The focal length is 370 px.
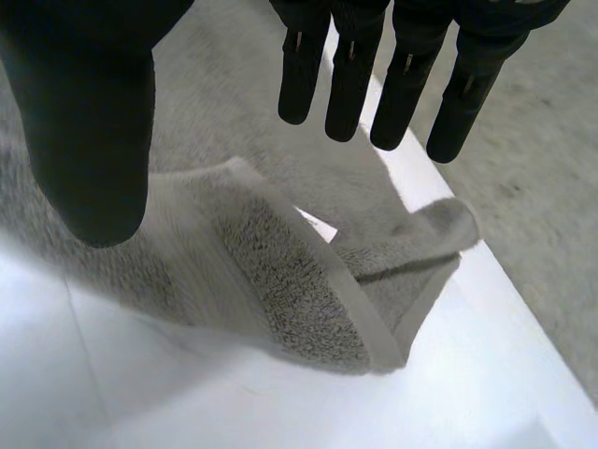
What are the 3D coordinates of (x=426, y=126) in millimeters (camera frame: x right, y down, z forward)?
(214, -155, 601)

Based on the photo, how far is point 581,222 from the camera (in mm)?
472

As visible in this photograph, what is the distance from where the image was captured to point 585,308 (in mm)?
479

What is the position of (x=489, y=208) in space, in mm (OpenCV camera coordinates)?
(289, -20, 547)

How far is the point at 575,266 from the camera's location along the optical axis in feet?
1.58

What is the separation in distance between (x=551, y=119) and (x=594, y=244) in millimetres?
171

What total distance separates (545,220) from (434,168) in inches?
6.59

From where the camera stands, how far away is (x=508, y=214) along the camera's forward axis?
1.740 ft

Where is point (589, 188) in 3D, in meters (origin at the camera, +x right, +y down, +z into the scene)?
(0.373, -0.042, 0.463)

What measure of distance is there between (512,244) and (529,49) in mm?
269

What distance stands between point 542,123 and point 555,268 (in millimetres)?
199

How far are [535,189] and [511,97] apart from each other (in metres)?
0.13

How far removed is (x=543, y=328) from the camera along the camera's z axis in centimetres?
51.4

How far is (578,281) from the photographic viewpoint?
1.578 feet

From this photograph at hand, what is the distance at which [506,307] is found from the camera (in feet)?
1.57

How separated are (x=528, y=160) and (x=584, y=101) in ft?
0.30

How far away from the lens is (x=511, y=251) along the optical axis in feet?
1.75

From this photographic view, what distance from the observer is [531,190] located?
0.51 m
